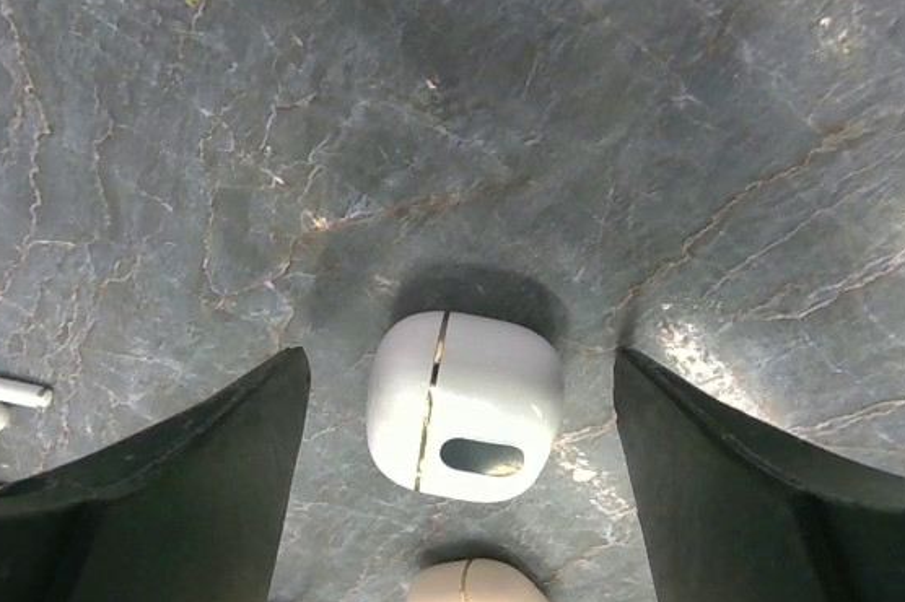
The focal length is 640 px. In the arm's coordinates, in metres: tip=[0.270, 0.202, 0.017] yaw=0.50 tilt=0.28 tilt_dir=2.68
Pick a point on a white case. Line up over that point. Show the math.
White case: at (464, 407)
Going straight down, the gripper lands at: (460, 359)
Gap right in the picture ≈ 0.003 m
Gap up in the picture ≈ 0.002 m
Picture right, in the arm's axes = (cos(yaw), sin(yaw)) = (cos(0.50), sin(0.50)) = (0.878, 0.479)
Picture up, in the arm's axes = (-sin(yaw), cos(yaw)) = (-0.479, 0.878)
Move = gap right × picture right + gap up × picture up = 0.003 × (0.878, 0.479) + 0.002 × (-0.479, 0.878) = (0.002, 0.003) m
Goal = tip + move = (0.270, 0.202) + (0.002, 0.003) = (0.272, 0.205) m
Distance to move = √(0.002² + 0.003²) = 0.004 m
Lined up before moving (within 0.02 m)? 0.004 < 0.02, so yes
